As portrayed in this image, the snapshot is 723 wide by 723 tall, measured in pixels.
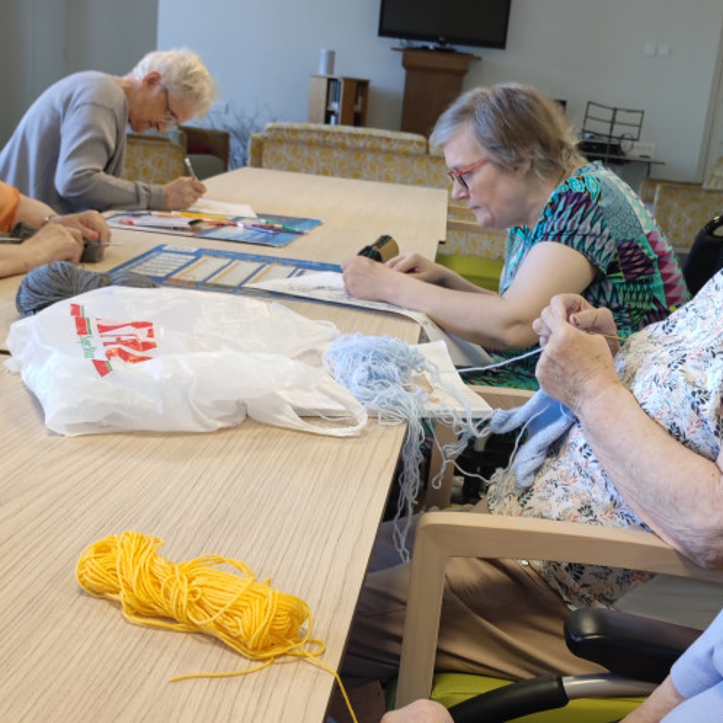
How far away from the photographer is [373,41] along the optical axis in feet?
31.4

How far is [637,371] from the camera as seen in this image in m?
1.63

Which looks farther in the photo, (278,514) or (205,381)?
(205,381)

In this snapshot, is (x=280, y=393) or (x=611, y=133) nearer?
(x=280, y=393)

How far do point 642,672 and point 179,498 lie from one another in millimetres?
576

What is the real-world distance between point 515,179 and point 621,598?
1.10 m

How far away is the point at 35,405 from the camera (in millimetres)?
1367

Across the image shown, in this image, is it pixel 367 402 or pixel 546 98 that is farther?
pixel 546 98

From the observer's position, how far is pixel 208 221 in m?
2.94

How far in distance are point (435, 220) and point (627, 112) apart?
21.5 ft

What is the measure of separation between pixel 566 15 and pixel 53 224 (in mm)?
7983

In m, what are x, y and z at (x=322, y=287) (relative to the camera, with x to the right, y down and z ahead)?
(-0.08, -0.16, 2.24)

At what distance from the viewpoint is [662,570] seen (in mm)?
1312

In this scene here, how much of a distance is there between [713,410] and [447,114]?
4.28 feet

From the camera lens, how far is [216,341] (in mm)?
1513

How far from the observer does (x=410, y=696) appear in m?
1.34

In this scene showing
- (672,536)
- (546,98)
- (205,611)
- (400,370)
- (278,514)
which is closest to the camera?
(205,611)

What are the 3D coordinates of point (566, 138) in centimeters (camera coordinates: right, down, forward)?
(45, -49, 229)

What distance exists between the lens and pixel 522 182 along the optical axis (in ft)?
7.50

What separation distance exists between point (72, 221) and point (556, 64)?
7841mm

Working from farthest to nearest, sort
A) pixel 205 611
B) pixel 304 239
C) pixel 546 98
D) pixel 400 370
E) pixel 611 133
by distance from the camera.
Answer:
1. pixel 611 133
2. pixel 304 239
3. pixel 546 98
4. pixel 400 370
5. pixel 205 611

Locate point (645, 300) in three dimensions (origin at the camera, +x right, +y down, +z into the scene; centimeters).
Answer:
(59, -13, 213)

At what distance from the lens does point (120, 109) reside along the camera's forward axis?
358cm
